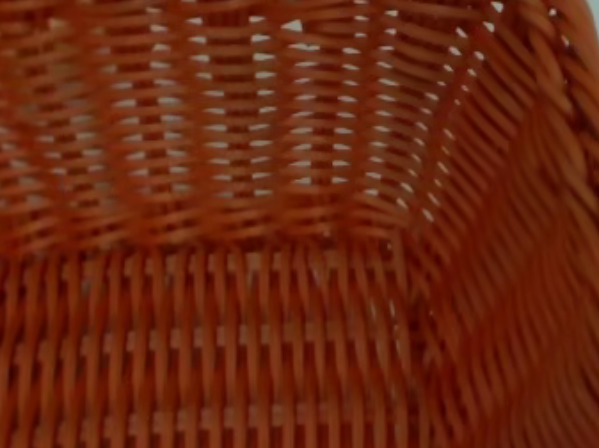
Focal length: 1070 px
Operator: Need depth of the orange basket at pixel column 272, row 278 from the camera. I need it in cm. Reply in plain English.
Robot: The orange basket at pixel column 272, row 278 sits 32.9 centimetres from the camera.
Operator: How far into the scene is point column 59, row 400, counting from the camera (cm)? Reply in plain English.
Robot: Along the camera's viewing axis, point column 59, row 400 is 30.7 centimetres out.
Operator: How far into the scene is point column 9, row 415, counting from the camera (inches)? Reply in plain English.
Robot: The z-distance from the camera to point column 9, row 415 is 12.0 inches.
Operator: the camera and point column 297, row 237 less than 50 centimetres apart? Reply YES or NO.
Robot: YES.
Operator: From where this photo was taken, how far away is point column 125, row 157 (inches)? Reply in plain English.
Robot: Point column 125, row 157 appears at a camera distance of 12.0 inches.
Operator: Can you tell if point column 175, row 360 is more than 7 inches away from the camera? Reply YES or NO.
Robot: YES.
